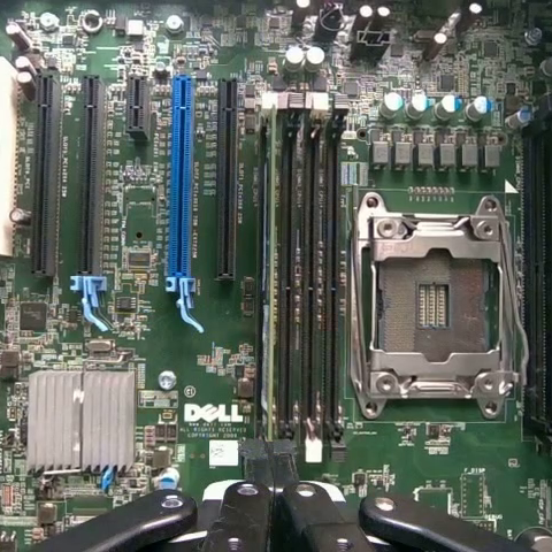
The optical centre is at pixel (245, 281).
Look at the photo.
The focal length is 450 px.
1. Estimate the camera-relative 3D coordinates of the silver heatsink. Units: m. Axes: x right, y down, z forward.
(-0.072, 0.062, 0.199)
2. Using the camera axes x right, y down, z forward, what are the x, y, z coordinates of the metal-framed CPU socket in m?
(0.088, 0.009, 0.210)
3. Camera-frame coordinates of the DELL lettering (x right, y down, z forward), in m?
(-0.014, 0.061, 0.209)
4. Suppose the camera sits at the origin with axes x right, y down, z forward. Where, in m, is the ram?
(0.010, -0.007, 0.183)
